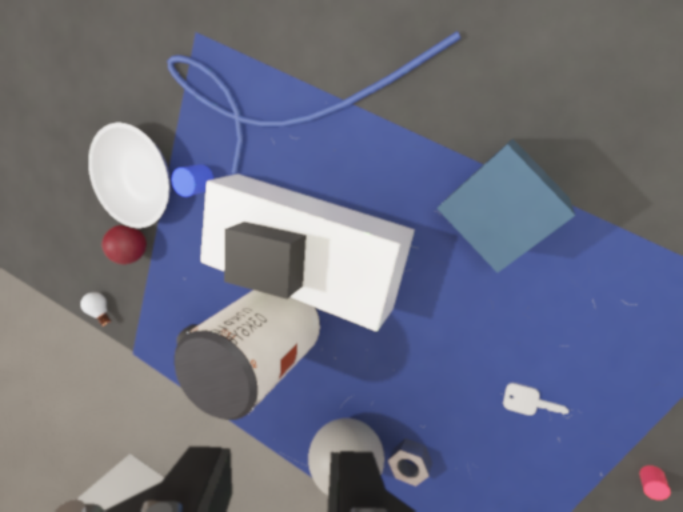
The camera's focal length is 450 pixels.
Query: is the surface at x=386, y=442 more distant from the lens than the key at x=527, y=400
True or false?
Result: True.
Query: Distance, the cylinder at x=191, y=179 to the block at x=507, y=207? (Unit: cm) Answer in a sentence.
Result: The direct distance between the cylinder at x=191, y=179 and the block at x=507, y=207 works out to 25.9 cm.
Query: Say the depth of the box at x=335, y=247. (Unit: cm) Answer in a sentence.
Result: The distance between the lens and the box at x=335, y=247 is 32.9 cm.
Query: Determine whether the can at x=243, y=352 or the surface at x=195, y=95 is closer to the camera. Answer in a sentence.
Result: In the depth comparison of the can at x=243, y=352 and the surface at x=195, y=95, the closer one is the can at x=243, y=352.
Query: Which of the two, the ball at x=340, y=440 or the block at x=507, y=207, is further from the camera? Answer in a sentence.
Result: Out of the ball at x=340, y=440 and the block at x=507, y=207, the one further from the camera is the ball.
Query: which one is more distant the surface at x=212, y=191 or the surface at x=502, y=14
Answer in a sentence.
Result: In terms of distance to the camera, between the surface at x=212, y=191 and the surface at x=502, y=14 the larger belongs to the surface at x=212, y=191.
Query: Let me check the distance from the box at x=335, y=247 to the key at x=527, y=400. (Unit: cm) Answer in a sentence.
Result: Taking depth into account, the box at x=335, y=247 and the key at x=527, y=400 are 19.2 cm apart.
